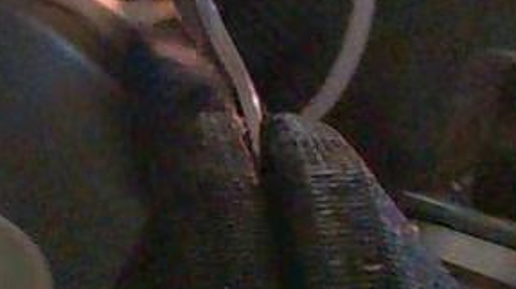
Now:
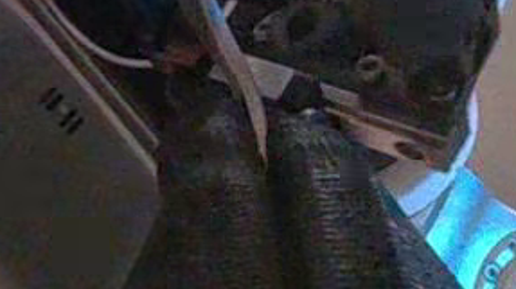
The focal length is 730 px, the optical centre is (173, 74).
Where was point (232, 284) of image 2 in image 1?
on the gripper
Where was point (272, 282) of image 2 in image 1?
on the gripper
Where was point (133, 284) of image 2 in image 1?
on the gripper
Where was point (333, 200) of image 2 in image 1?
on the gripper
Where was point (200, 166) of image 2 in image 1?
on the gripper
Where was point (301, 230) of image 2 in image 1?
on the gripper
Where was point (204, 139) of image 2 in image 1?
on the gripper
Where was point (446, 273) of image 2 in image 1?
on the gripper
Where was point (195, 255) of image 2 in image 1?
on the gripper
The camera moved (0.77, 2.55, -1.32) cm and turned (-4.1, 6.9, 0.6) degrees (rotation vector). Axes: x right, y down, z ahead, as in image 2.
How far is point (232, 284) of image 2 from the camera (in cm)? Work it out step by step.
Same point in image 1: it moves with the camera, so can't triangulate
Depth by eye ≈ 6.1 cm
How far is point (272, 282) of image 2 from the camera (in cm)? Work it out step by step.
Same point in image 1: it moves with the camera, so can't triangulate
Depth by eye ≈ 6.3 cm
